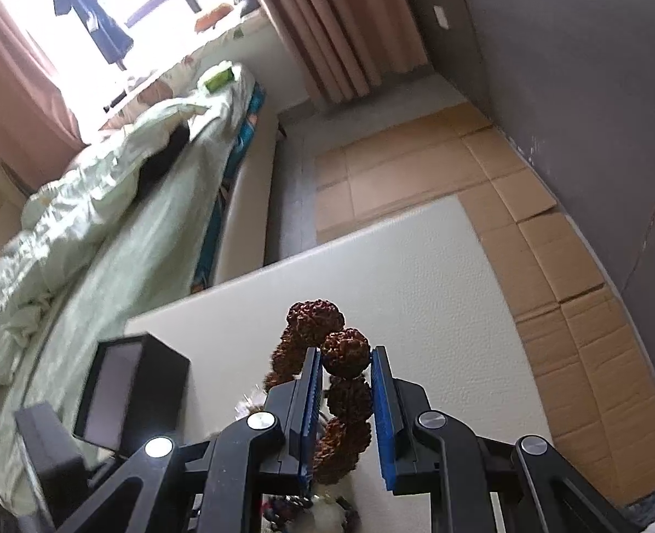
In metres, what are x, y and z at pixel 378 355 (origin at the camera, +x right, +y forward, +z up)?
(0.017, 0.112, -0.030)

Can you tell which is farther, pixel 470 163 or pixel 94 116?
pixel 94 116

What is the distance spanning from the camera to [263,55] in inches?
54.71

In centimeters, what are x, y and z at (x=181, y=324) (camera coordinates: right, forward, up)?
(-16.6, 35.1, -6.4)

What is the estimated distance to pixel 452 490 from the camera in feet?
0.168

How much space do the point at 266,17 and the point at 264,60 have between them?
0.231 meters

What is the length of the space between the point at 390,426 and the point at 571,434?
0.593 m

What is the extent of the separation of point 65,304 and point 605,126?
45.33 inches

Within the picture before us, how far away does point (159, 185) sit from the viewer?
2.340ft

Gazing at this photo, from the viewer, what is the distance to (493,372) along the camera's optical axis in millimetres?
179

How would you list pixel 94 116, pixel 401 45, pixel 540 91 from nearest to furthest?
pixel 540 91
pixel 401 45
pixel 94 116

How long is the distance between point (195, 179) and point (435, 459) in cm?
76.5

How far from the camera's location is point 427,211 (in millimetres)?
283

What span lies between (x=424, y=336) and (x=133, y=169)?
2.498 feet

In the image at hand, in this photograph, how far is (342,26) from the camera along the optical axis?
1205mm

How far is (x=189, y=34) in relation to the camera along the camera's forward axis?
5.850 feet

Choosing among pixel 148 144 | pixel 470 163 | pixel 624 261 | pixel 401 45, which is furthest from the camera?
pixel 401 45

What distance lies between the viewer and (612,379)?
1.406 feet

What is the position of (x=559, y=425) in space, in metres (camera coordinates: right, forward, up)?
(0.409, 0.442, -0.281)

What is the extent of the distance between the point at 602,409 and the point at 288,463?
0.643m

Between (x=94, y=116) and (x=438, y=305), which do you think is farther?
(x=94, y=116)

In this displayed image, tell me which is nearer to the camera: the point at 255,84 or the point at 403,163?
the point at 403,163

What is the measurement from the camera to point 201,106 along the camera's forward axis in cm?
78.2
